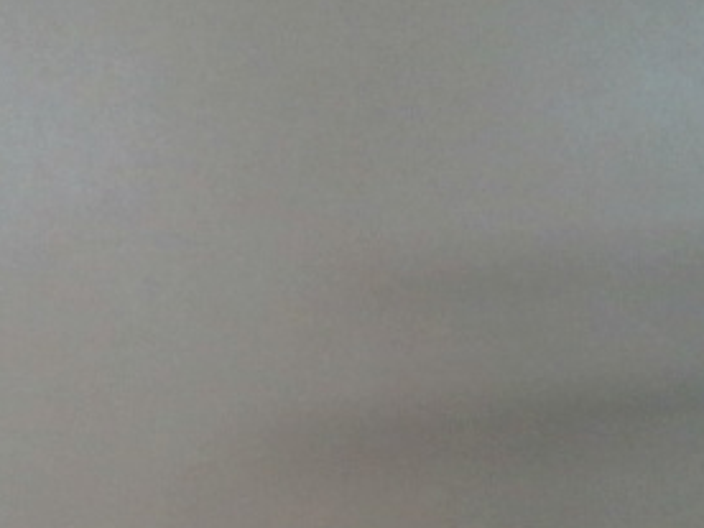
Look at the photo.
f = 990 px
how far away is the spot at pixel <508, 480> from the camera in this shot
around 24.5 inches
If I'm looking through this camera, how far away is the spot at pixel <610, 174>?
around 24.3 inches
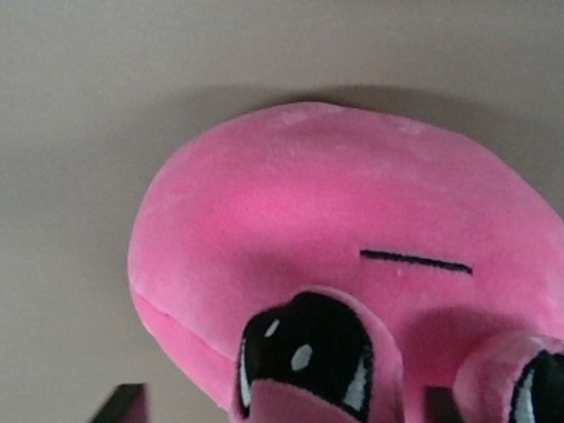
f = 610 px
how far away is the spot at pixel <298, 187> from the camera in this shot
around 7.7 inches
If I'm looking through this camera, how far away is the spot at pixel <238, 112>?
around 11.6 inches
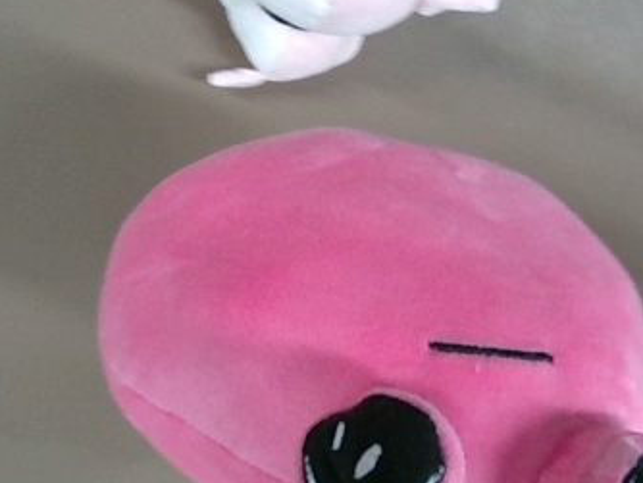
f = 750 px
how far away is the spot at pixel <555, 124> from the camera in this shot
around 22.1 inches
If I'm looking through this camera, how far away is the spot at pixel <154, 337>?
around 8.1 inches
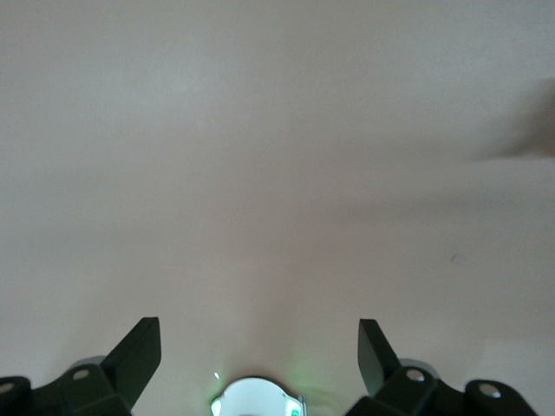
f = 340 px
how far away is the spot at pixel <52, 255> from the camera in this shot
around 25.0 inches
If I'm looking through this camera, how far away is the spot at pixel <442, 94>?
around 20.3 inches
